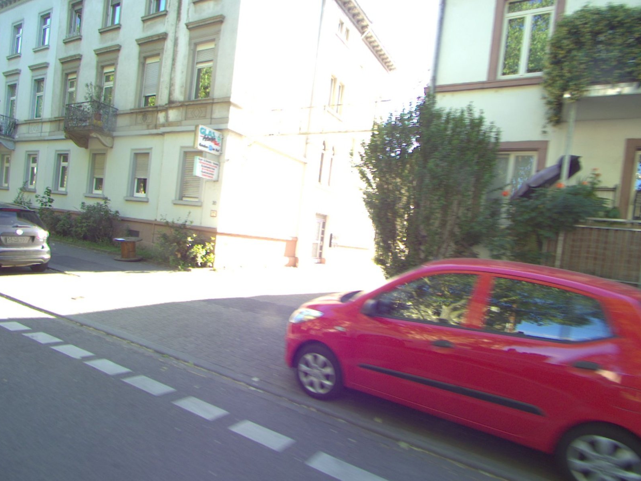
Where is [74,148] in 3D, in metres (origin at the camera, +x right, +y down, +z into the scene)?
(-11.25, -4.03, 17.58)

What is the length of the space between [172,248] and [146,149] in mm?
4979

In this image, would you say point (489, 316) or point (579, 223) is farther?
point (579, 223)

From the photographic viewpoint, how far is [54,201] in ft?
58.2

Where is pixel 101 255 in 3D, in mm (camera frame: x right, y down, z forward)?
(-7813, 507, 13682)

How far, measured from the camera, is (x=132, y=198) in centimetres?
1528

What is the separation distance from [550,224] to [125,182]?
48.5 feet

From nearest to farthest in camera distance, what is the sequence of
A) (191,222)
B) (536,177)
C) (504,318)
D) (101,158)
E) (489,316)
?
(489,316) → (504,318) → (536,177) → (191,222) → (101,158)

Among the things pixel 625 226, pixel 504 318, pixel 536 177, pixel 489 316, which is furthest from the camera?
pixel 536 177

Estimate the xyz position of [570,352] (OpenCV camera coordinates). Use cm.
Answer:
(182, 79, 298)

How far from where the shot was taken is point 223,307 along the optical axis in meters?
7.53

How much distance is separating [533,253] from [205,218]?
9.80 meters

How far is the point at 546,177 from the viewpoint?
7464 mm

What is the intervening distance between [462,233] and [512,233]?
1579 millimetres

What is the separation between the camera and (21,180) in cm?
1988

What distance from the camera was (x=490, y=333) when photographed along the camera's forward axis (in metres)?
3.23

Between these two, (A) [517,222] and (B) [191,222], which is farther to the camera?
(B) [191,222]

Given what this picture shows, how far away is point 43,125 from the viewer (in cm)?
1908

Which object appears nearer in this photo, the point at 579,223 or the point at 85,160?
the point at 579,223

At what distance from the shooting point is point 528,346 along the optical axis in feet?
10.2

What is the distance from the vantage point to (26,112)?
1994cm

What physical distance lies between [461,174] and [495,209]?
44.2 inches

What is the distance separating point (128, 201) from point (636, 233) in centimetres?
1562
